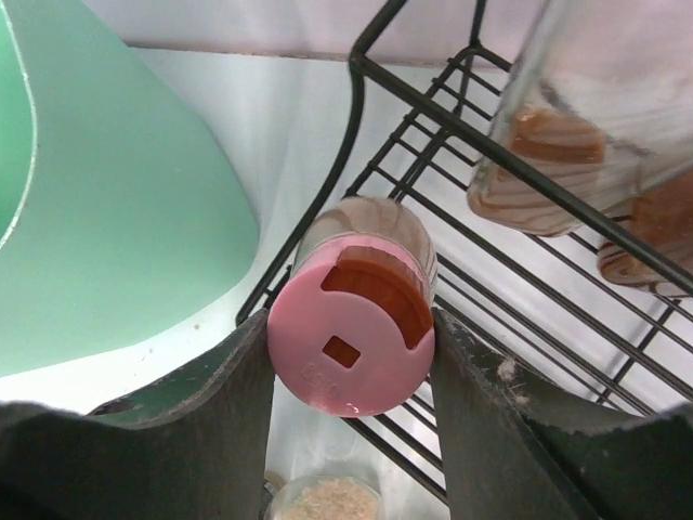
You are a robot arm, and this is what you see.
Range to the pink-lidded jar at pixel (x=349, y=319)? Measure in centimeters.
12.3
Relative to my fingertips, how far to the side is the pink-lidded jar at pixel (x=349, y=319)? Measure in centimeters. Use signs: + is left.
0.1
